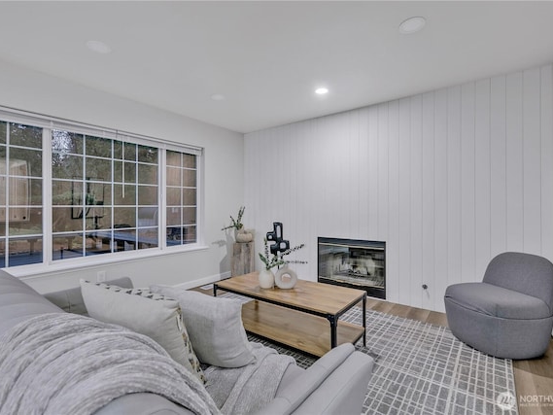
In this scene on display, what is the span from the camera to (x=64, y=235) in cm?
300

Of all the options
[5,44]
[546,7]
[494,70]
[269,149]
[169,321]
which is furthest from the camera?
[269,149]

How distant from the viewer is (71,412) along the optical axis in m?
0.52

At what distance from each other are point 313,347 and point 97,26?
2.76 meters

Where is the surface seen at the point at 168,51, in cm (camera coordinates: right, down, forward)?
(-89, -128, 230)

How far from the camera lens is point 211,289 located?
402 cm

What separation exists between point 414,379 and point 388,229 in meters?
1.84

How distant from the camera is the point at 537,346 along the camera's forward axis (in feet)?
6.93

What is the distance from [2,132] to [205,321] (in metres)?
2.87

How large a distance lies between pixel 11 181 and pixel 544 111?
5.02 meters

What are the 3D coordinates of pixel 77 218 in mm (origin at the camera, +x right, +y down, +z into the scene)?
(-2203, 119, 3091)

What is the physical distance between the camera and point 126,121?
3.36 meters

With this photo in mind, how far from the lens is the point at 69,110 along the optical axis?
288 cm

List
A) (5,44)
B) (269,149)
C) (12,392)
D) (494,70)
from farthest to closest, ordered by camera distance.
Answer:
(269,149) → (494,70) → (5,44) → (12,392)

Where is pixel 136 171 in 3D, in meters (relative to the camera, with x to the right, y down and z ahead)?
(-1.82, -0.47, 3.65)

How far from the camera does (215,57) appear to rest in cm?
242

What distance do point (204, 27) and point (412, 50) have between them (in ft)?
5.42

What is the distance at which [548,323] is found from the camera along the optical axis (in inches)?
81.9

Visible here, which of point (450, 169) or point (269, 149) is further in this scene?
point (269, 149)

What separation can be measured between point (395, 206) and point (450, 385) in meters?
1.98

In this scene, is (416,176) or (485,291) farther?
(416,176)

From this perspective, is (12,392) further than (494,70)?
No

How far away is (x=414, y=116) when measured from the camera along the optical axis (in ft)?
10.8
